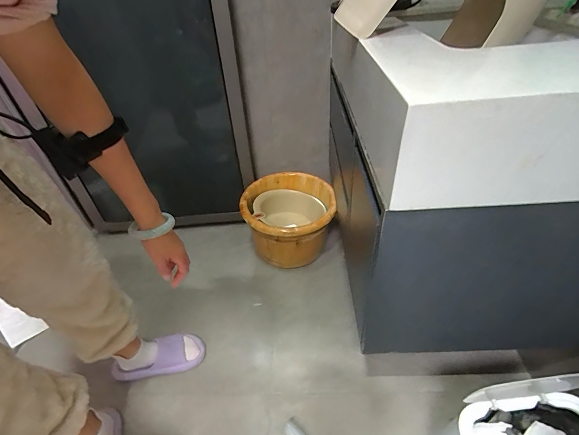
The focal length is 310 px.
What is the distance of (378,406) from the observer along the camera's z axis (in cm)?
84.5

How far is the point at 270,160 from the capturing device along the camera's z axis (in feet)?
4.580

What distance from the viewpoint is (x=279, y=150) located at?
1358 millimetres

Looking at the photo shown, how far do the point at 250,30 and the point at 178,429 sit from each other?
1.220m

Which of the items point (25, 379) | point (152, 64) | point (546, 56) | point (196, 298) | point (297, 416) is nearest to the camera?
point (546, 56)

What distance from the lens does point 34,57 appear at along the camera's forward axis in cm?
31.4

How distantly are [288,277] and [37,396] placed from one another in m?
0.801

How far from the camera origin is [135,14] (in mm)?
1452

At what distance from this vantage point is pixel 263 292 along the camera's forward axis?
3.829 ft

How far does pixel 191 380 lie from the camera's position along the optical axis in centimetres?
92.8

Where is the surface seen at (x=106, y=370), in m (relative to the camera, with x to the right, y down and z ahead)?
(-0.569, 0.474, 0.949)

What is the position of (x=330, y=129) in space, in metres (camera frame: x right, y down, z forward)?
(0.160, -0.343, 1.196)

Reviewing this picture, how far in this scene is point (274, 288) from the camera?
117.9cm

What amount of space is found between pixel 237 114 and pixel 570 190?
3.103ft

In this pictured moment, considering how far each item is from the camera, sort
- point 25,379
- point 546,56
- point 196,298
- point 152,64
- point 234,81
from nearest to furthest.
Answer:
point 546,56 → point 25,379 → point 234,81 → point 196,298 → point 152,64

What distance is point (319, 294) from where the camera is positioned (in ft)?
3.767

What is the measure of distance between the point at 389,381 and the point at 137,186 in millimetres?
864

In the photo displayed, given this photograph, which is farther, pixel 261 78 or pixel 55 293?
pixel 261 78

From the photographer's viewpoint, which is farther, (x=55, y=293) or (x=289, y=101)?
(x=289, y=101)

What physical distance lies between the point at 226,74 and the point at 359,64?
59.0 cm

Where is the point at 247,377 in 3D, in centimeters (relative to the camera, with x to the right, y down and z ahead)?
(-12.8, 48.8, 93.3)

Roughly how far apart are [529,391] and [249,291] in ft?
2.793

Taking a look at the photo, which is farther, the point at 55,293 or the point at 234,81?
the point at 234,81
